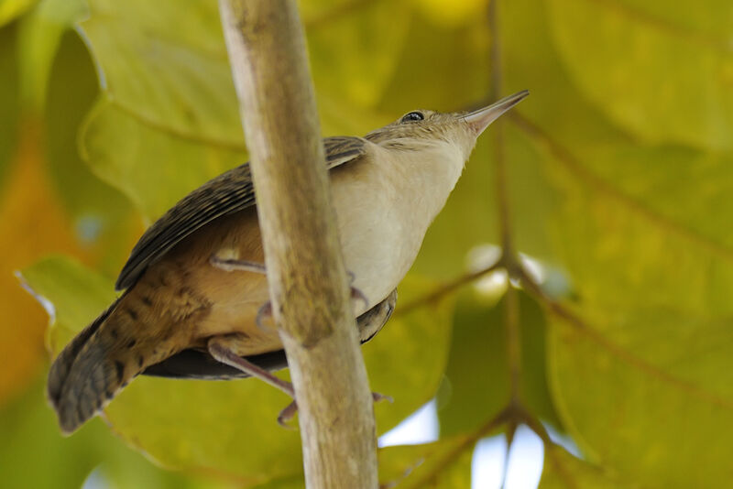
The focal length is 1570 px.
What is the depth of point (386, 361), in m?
0.379
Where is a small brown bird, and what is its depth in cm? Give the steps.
Position in the image: (227, 270)
Opposite edges: (48, 391), (524, 94)
Span in pixels = √((524 − 48)² + (391 − 94)²) = 561 px
True span ≈ 11.5 cm
Depth = focal length × true span ÷ span in pixels = 1570 × 11.5 ÷ 561 = 32.2 cm
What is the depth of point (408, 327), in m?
0.379
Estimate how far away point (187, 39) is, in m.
0.379
